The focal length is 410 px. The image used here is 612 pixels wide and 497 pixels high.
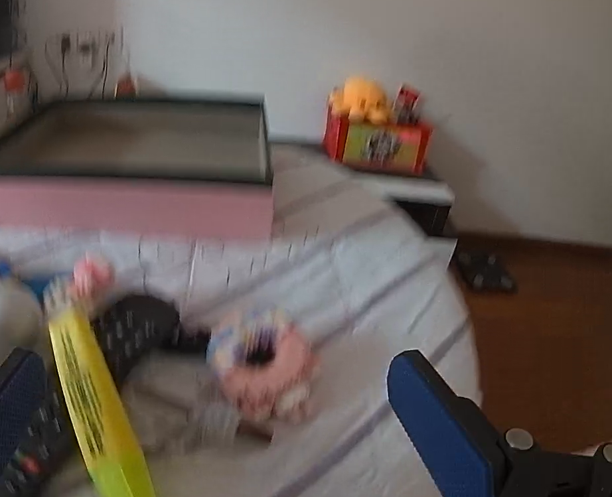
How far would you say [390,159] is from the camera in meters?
1.313

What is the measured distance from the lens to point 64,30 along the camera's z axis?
1.095 m

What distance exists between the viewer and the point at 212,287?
0.270m

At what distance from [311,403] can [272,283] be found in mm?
100

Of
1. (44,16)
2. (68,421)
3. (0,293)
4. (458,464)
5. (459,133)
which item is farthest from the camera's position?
(459,133)

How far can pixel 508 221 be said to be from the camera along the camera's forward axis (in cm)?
177.5

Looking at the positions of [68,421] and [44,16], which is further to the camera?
[44,16]

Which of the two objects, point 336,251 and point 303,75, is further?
point 303,75

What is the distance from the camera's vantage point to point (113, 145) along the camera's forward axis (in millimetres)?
439

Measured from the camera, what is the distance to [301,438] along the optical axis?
0.610 feet

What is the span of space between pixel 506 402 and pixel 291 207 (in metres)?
1.116

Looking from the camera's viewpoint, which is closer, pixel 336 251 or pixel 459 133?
pixel 336 251

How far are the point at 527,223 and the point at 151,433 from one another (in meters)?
2.010

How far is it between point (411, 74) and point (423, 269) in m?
1.255

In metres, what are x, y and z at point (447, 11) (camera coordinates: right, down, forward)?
(0.558, -0.826, 1.240)

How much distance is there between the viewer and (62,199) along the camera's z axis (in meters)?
0.279

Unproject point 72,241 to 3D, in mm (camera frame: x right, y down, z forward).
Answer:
(-184, -5, 287)

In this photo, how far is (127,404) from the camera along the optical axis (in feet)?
0.599

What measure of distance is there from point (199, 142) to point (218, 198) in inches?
8.30

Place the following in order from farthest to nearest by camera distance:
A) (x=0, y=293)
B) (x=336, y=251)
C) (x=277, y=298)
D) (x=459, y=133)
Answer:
(x=459, y=133), (x=336, y=251), (x=277, y=298), (x=0, y=293)

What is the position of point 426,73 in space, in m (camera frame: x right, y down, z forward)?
(0.468, -0.624, 1.364)

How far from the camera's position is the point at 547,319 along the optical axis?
1.469 meters

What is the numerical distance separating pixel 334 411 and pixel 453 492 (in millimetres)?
132
